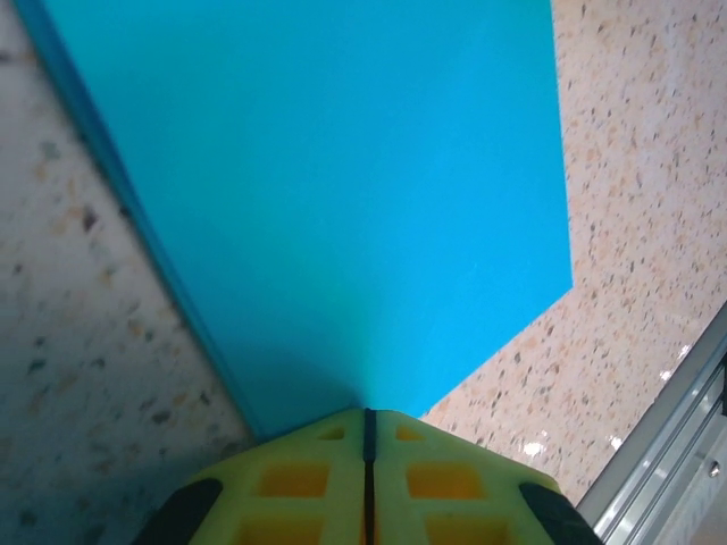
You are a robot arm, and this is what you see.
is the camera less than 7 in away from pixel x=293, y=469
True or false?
true
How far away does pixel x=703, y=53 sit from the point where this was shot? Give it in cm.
Around 14.7 cm.
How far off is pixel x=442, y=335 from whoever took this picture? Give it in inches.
That's 4.0 in.
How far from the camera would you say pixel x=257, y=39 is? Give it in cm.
It's 6.4 cm away.
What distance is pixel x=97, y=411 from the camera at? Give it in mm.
The camera is 63 mm from pixel x=97, y=411.
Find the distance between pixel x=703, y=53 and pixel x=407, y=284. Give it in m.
Around 0.140 m, point to point.
